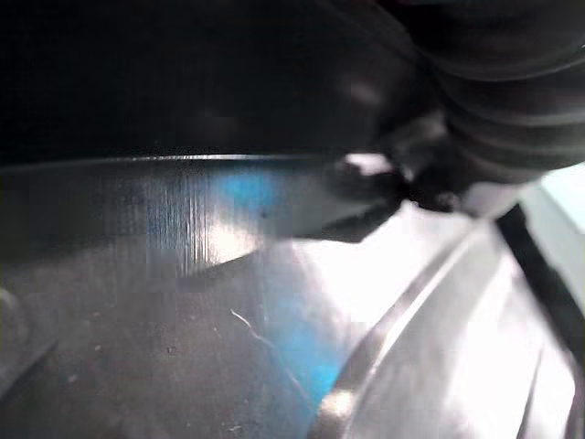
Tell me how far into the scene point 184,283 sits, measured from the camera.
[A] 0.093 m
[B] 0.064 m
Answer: [B] 0.064 m
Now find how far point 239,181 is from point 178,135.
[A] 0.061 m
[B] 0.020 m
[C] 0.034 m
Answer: [B] 0.020 m
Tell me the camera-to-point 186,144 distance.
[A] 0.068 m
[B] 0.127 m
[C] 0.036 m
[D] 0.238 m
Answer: [A] 0.068 m
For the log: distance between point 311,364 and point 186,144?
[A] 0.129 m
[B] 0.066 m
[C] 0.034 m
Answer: [B] 0.066 m
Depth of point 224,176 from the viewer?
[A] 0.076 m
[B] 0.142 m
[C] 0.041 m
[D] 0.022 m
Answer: [A] 0.076 m
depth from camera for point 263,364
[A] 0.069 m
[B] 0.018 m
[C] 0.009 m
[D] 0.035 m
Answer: [A] 0.069 m
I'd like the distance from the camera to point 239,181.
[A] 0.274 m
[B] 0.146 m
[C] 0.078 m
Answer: [C] 0.078 m
